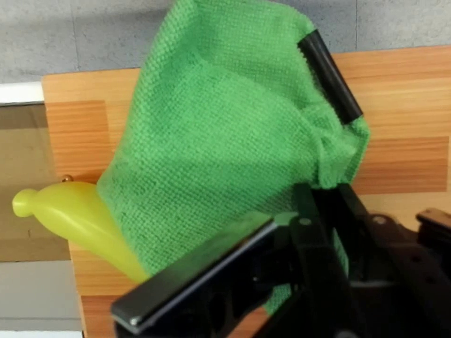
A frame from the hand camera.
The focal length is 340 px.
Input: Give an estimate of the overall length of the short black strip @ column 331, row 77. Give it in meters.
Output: 0.047 m.
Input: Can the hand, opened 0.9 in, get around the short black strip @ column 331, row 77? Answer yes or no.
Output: Yes.
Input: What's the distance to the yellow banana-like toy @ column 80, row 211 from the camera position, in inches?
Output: 7.4 in.
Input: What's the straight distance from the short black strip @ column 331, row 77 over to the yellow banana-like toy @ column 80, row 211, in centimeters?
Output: 15.0 cm.
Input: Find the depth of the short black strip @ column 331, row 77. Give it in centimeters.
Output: 16.7 cm.
